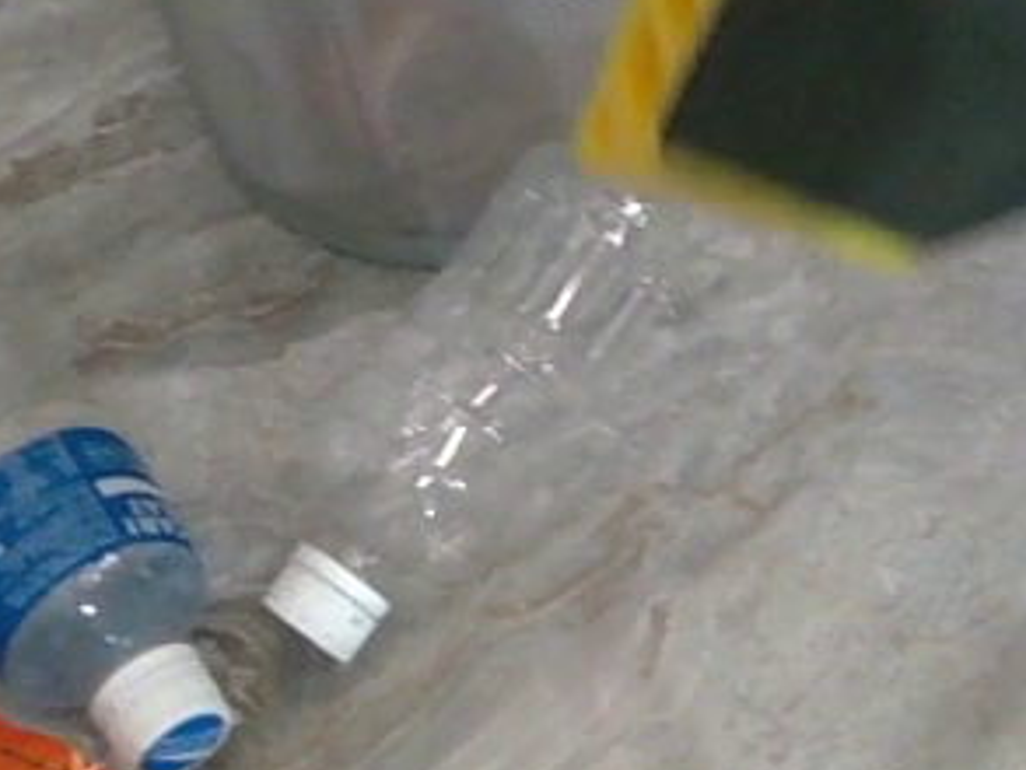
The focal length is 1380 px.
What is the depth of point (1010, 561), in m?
0.394
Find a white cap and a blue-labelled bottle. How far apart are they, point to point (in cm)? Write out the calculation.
White cap: at (316, 596), depth ≈ 37.5 cm
Blue-labelled bottle: at (68, 561), depth ≈ 35.2 cm
Difference in the image plane ≈ 6.4 cm
Depth difference = 37.5 − 35.2 = 2.3 cm
Distance = √(difference in the image plane² + depth difference²) = √(6.4² + 2.3²) = 6.8 cm
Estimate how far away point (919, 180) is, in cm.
13.4
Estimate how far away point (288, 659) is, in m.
0.395
